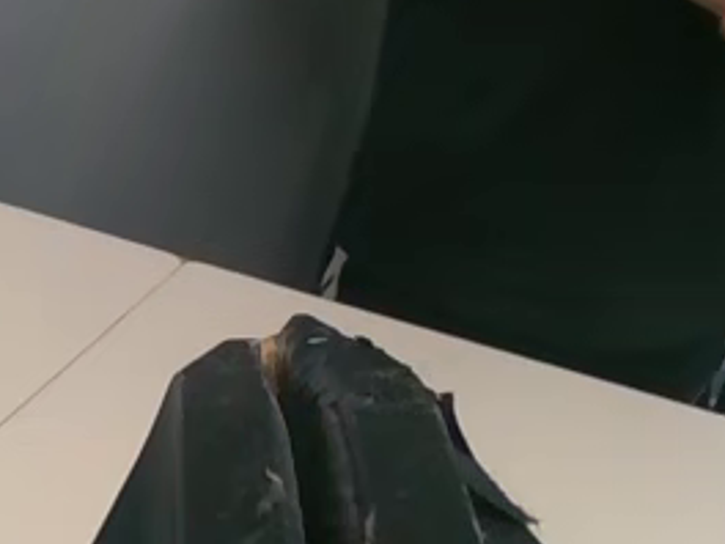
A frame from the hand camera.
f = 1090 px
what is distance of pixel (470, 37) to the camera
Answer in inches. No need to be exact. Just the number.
33
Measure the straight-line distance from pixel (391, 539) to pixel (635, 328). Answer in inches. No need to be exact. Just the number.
34
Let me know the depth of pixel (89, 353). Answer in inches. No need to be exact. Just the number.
22
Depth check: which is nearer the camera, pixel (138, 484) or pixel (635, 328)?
pixel (138, 484)
